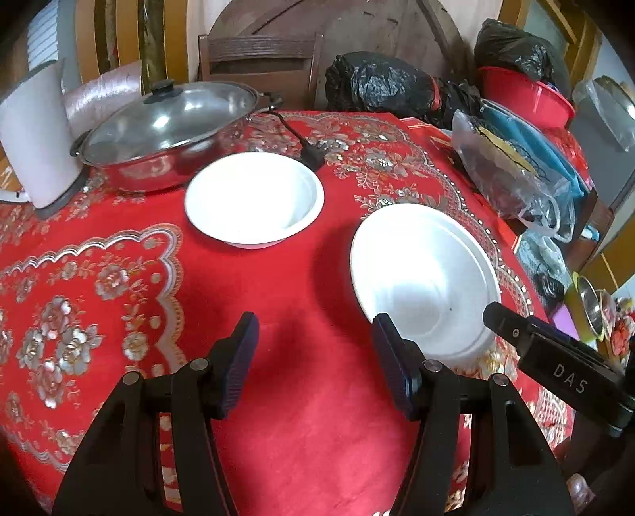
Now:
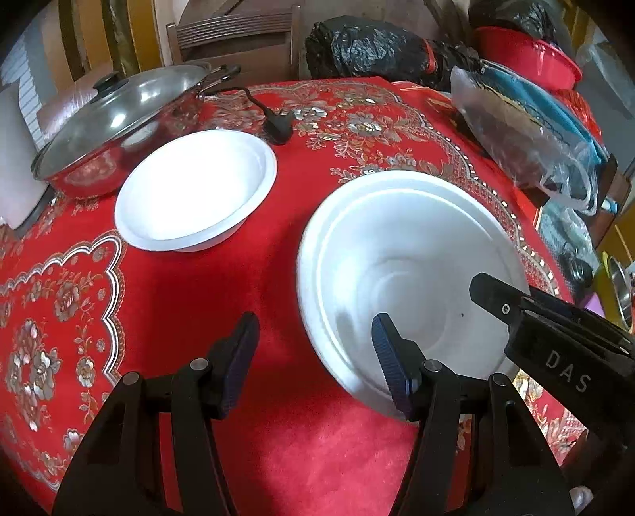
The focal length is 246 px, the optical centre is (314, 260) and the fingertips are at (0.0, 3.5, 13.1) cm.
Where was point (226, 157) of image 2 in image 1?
[281, 179]
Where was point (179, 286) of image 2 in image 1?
[238, 276]
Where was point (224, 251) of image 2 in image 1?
[273, 253]
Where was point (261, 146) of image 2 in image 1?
[310, 175]
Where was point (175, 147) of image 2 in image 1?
[235, 163]
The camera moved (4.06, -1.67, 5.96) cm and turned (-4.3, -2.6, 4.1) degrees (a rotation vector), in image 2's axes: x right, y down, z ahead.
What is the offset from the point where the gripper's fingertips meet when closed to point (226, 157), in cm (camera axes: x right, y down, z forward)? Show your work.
In image 1: (281, 179)
Lens distortion: too large to triangulate
Depth ≈ 19.3 cm
Right of the camera ≈ -7.8 cm
Down from the camera ≈ -9.1 cm
From the fingertips = (right, down, depth) - fingertips = (-7.8, -9.1, 19.3) - (0.0, 3.5, 13.1) = (-7.8, -12.6, 6.2) cm
Would closing now pinch that exact spot? no
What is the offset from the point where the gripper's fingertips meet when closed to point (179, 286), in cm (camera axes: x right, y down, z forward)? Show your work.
In image 1: (238, 276)
Lens distortion: too large to triangulate
Depth ≈ 16.2 cm
Right of the camera ≈ -10.0 cm
Down from the camera ≈ 1.9 cm
From the fingertips = (right, down, depth) - fingertips = (-10.0, 1.9, 16.2) - (0.0, 3.5, 13.1) = (-10.0, -1.6, 3.1) cm
Would closing now pinch that exact spot? no
